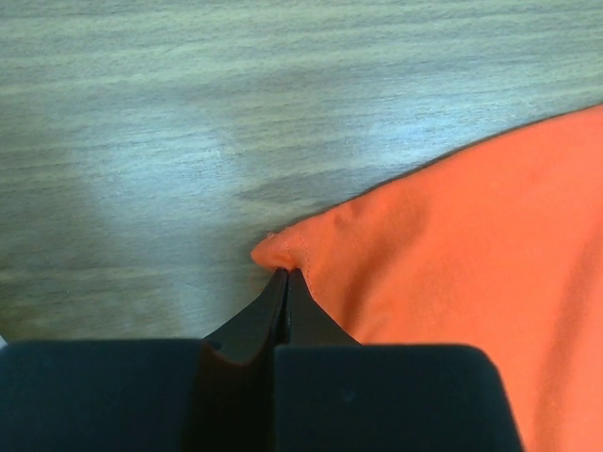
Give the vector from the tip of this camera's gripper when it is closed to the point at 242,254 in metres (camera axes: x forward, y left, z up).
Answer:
(0.003, 0.020, 0.007)

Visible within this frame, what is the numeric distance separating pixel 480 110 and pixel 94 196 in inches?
6.20

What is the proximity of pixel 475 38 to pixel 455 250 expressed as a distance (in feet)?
0.28

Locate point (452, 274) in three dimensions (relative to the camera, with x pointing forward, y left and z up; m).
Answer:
(0.162, -0.065, -0.019)

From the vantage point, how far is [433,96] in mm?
146

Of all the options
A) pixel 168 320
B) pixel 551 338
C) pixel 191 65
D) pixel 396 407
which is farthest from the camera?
pixel 551 338

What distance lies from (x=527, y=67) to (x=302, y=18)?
9.2 centimetres

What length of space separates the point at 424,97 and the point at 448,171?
0.03 metres

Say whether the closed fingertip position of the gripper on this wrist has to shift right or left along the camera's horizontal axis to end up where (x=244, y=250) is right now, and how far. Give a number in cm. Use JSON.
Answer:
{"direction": "left", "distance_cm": 1.9}

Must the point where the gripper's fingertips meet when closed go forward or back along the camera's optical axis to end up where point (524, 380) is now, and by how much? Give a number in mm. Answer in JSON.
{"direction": "forward", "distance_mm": 30}

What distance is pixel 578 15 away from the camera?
5.71 inches

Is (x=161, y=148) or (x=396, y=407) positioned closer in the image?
(x=396, y=407)

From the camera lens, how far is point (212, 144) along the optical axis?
0.14 metres

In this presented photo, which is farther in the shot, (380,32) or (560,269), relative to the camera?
(560,269)

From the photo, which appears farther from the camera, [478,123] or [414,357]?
[478,123]

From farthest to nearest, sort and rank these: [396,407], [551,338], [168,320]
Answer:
[551,338] > [168,320] > [396,407]

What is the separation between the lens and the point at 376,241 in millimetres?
153

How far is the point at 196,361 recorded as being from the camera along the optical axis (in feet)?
0.11

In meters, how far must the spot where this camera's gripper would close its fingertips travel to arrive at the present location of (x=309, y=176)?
0.04

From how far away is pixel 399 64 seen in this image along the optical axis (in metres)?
0.14

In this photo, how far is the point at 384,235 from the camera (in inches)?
6.03

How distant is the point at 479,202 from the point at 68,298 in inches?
6.89

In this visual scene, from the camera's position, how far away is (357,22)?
0.450 ft

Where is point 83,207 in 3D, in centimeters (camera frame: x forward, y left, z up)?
(14.2, 8.6, 0.9)

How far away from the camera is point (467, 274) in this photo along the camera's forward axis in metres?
0.16

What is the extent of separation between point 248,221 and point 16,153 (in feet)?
0.29

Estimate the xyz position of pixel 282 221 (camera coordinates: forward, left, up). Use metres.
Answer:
(0.151, 0.009, 0.004)
